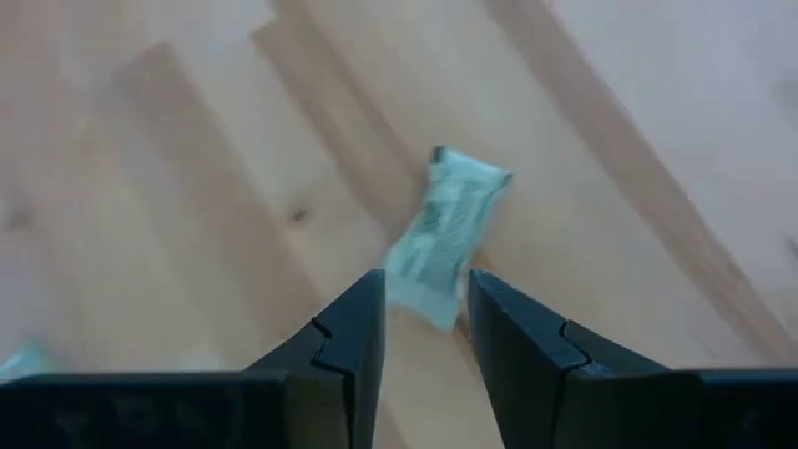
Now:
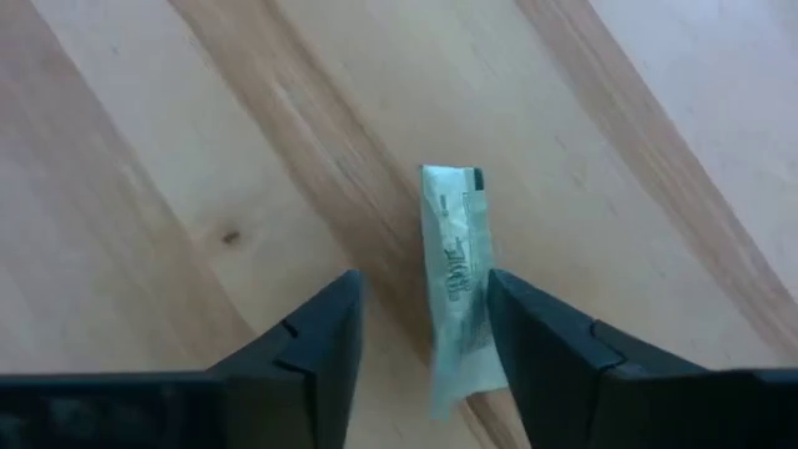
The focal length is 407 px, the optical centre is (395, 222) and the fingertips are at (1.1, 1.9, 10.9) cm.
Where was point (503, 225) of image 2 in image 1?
[508, 212]
